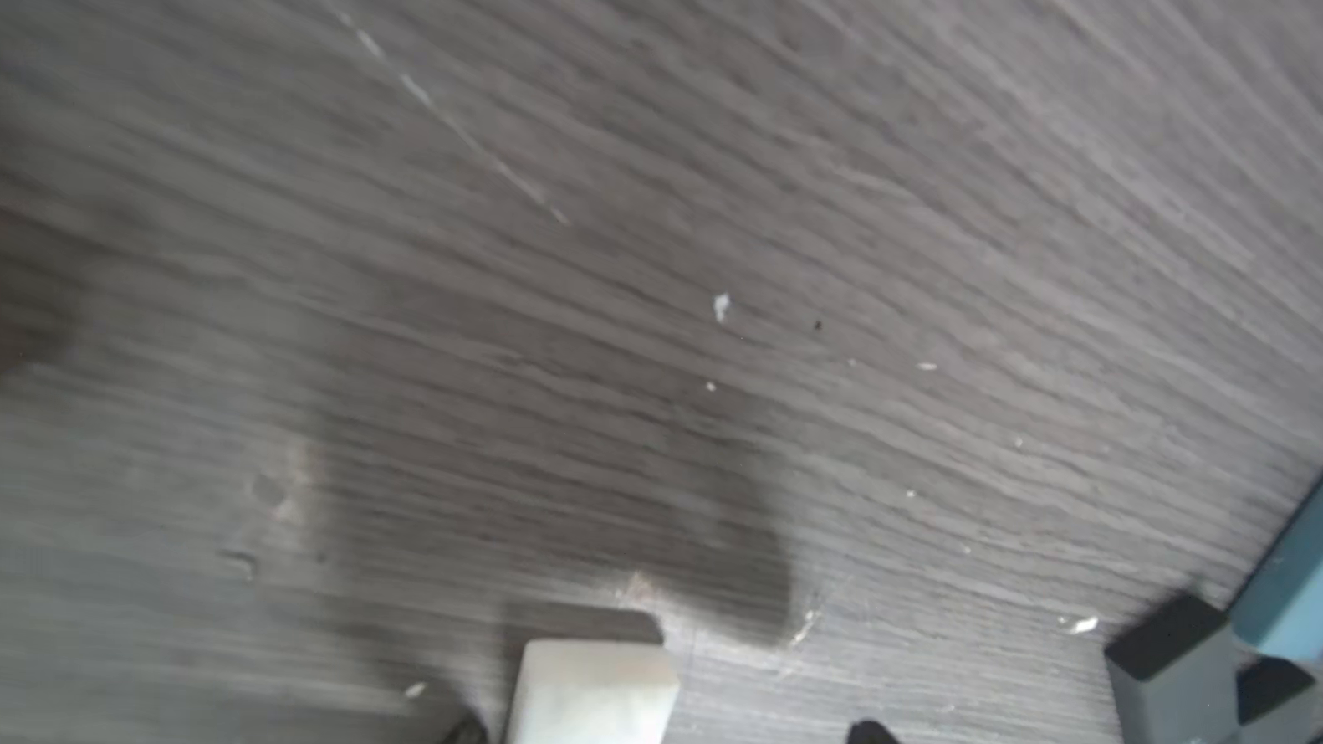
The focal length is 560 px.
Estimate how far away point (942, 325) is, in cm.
8.5
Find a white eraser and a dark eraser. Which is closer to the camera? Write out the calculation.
White eraser: pixel (594, 699), depth ≈ 8.7 cm
Dark eraser: pixel (1168, 660), depth ≈ 12.2 cm
Comparison: 8.7 < 12.2
Answer: white eraser
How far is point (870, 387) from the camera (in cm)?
8.6
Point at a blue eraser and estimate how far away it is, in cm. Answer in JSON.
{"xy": [1302, 608], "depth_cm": 12.7}
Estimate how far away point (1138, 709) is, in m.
0.13
